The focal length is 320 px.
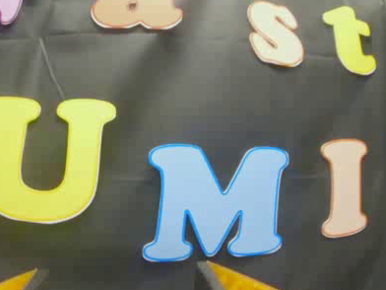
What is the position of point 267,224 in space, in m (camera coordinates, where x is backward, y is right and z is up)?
(-0.749, 0.192, -0.220)

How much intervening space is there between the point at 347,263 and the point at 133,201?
2.132 ft

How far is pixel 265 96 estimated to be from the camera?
80.8 cm

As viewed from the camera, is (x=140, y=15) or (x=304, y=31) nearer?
(x=140, y=15)

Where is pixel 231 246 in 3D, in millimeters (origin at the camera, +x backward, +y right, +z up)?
(-716, 103, -269)

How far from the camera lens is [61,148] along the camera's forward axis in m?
0.66

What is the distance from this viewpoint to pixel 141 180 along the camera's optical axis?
0.69 metres

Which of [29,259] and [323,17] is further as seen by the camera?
[323,17]

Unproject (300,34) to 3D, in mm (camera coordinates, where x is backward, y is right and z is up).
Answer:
(-888, 353, 374)

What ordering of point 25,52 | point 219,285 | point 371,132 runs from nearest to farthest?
point 219,285 < point 25,52 < point 371,132

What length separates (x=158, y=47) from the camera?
763 millimetres

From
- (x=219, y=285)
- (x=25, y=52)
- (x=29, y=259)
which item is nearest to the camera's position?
(x=219, y=285)

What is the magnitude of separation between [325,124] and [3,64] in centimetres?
88.9

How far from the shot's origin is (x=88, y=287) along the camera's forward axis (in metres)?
0.61

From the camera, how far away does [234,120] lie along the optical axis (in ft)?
2.54

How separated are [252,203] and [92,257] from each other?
0.40 meters

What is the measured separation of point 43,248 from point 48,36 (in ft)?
1.98

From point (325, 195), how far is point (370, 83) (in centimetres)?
45.4

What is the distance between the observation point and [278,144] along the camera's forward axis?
0.79 m

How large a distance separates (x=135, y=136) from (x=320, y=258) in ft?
2.03

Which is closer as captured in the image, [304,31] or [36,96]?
[36,96]

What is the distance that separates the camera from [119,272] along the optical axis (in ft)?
2.09

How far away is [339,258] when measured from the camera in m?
0.78
